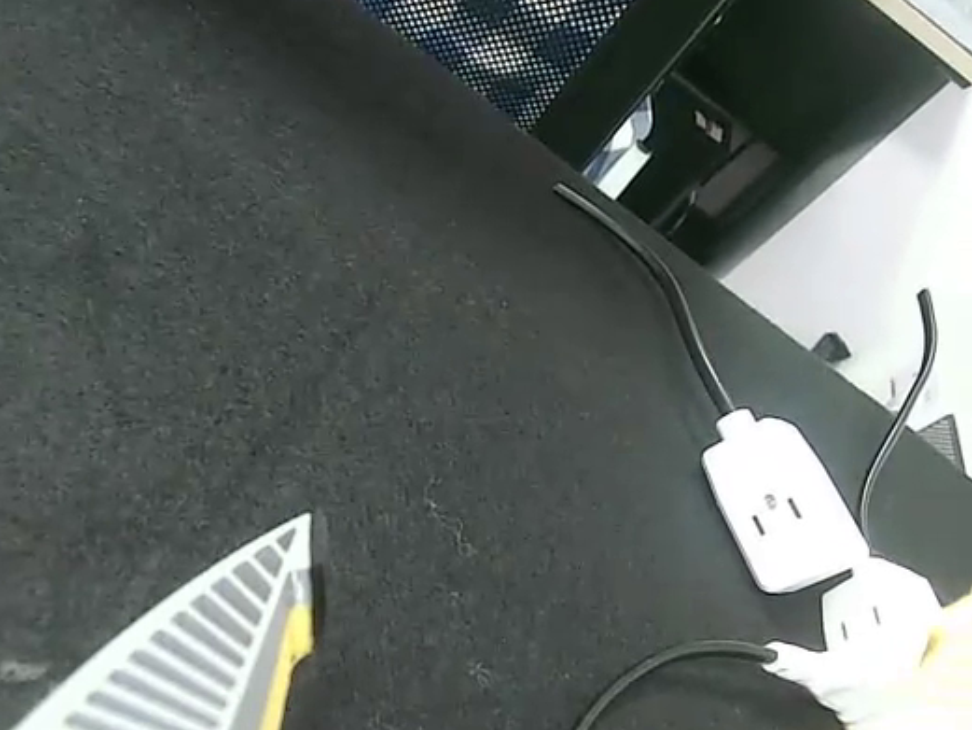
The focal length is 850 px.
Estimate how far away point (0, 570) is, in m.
0.159
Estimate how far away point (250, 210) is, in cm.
24.7
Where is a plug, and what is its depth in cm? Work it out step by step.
Position in the image: (793, 529)
Opposite edges: (735, 411), (819, 579)
Apparent size = sqrt((819 - 735)^2 + (579 - 411)^2) = 188 px
True size ≈ 5.7 cm
Depth = focal length * true size / apparent size = 850 * 5.7 / 188 = 25.8 cm
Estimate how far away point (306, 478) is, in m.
0.204
